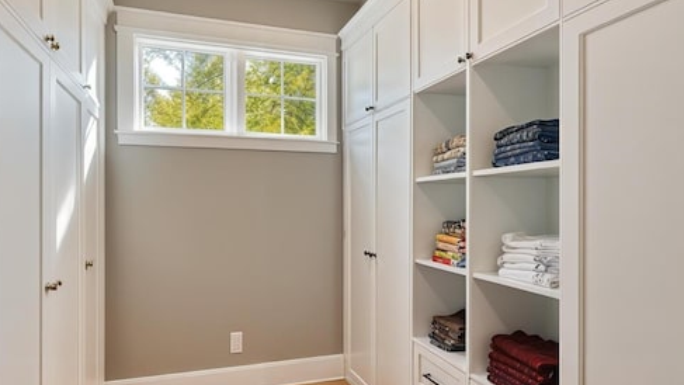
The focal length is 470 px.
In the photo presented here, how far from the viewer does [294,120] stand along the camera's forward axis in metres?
3.35

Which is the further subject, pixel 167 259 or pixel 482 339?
pixel 167 259

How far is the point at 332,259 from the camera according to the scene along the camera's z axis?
3322 millimetres

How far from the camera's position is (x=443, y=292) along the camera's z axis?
2345 millimetres

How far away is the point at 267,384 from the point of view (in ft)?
10.3

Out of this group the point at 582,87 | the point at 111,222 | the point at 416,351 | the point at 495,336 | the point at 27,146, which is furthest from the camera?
the point at 111,222

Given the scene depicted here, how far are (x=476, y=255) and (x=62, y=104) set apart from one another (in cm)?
178

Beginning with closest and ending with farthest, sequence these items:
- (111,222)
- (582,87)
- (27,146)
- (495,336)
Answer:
(582,87)
(27,146)
(495,336)
(111,222)

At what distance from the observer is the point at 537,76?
193 centimetres

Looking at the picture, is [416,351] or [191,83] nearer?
[416,351]

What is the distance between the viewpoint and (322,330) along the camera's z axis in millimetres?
3279

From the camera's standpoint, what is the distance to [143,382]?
9.54 feet

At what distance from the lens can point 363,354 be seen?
116 inches

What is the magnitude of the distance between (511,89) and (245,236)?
1.95 m

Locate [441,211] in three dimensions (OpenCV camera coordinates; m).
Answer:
(0.50, 0.10, 2.34)

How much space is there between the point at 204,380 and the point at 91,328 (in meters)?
0.83

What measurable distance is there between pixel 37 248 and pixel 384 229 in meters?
1.63

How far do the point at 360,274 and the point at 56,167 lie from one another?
1795 millimetres

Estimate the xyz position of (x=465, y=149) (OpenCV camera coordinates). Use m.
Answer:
(0.54, -0.18, 2.02)

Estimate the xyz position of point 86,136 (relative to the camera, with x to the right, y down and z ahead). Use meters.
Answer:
(-1.26, -0.27, 2.40)

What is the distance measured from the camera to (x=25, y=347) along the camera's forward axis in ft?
5.09

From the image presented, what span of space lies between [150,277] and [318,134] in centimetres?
145

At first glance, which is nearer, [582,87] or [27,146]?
[582,87]
